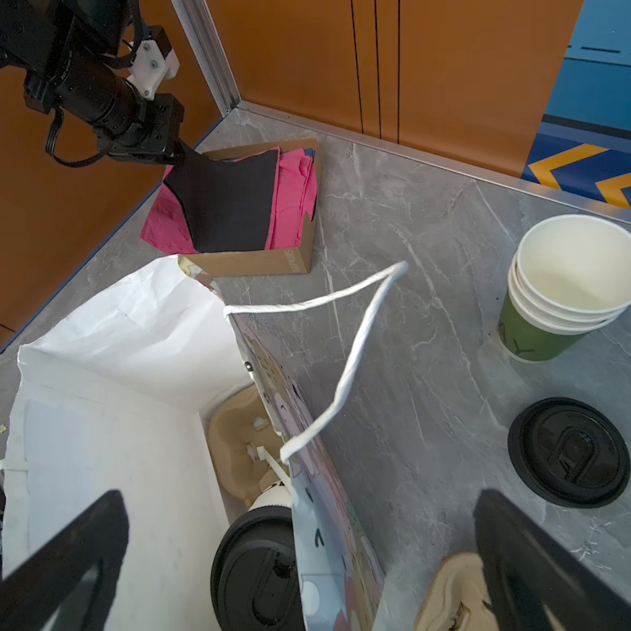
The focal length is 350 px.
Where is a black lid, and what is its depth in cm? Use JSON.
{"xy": [566, 445], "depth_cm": 31.9}
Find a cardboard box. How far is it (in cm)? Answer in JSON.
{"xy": [264, 261], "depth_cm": 50.0}
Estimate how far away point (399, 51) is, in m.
0.501
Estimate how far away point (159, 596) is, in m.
0.229
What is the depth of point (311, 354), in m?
0.457
